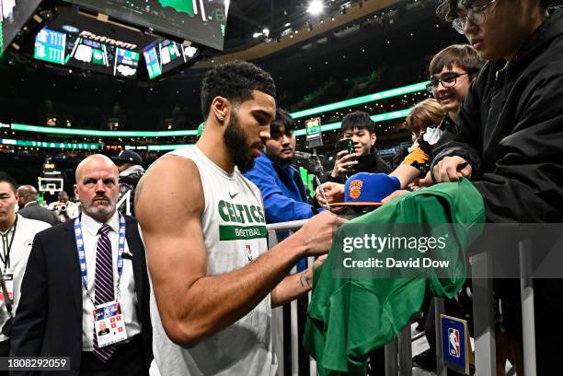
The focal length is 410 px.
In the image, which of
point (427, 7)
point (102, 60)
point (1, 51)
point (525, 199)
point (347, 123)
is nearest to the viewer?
point (525, 199)

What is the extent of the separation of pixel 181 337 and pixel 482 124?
1079mm

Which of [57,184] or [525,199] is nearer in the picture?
[525,199]

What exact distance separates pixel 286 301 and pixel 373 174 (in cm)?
64

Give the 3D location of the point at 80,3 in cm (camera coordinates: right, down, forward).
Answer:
(-274, -251, 560)

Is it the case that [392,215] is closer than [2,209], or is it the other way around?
[392,215]

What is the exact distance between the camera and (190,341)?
1126 mm

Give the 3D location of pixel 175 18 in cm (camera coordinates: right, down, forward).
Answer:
(-167, -265, 645)

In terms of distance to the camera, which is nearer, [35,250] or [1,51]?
[35,250]

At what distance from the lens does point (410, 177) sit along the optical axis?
195 centimetres

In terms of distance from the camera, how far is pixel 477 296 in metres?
1.05

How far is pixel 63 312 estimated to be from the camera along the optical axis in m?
2.11

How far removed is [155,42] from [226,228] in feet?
29.0

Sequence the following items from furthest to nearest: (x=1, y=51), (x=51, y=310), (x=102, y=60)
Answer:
(x=102, y=60)
(x=1, y=51)
(x=51, y=310)

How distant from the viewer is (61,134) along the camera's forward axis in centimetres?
2242

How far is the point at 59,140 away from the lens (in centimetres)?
2316

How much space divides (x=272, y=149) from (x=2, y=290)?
2100 millimetres

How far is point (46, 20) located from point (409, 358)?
25.1 feet

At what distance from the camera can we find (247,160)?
1.55m

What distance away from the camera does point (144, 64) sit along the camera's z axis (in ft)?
32.4

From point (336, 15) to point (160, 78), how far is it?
26.8 feet

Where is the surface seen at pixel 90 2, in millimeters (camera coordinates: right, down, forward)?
(-2628, -2552, 5656)

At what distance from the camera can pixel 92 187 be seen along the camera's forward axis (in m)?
2.52
